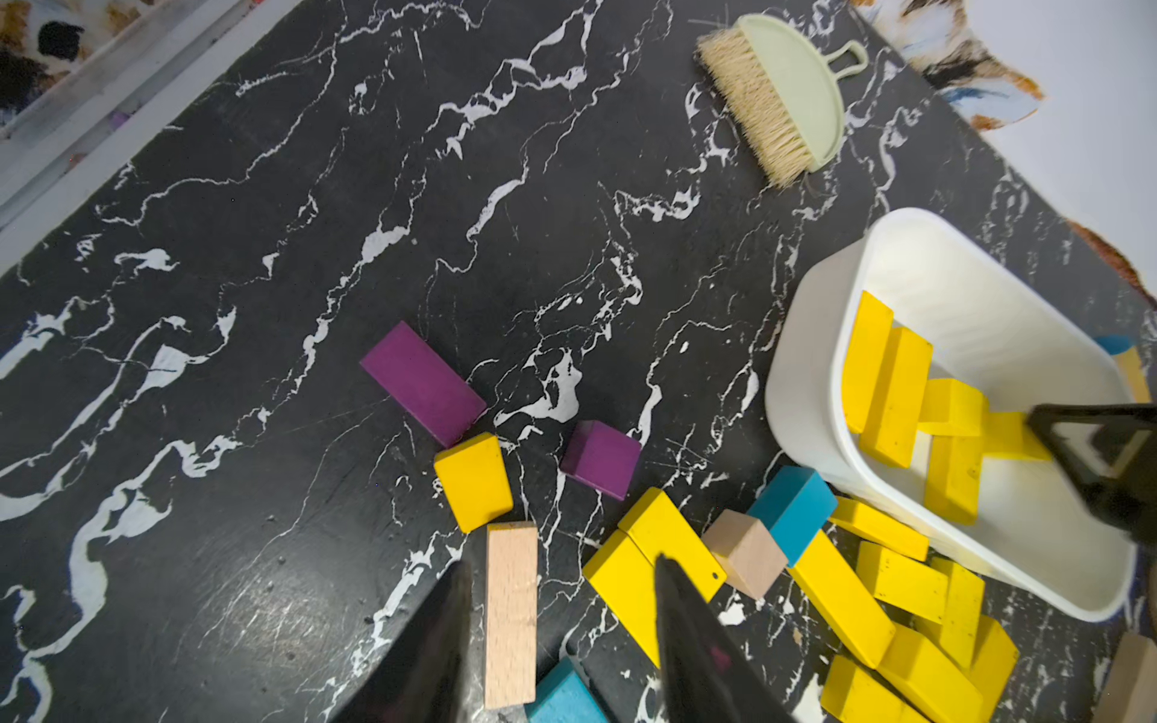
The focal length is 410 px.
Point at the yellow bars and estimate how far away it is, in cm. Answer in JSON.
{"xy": [839, 600], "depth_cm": 24.5}
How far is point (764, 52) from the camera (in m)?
0.307
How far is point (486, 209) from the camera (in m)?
0.238
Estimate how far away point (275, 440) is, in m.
0.193
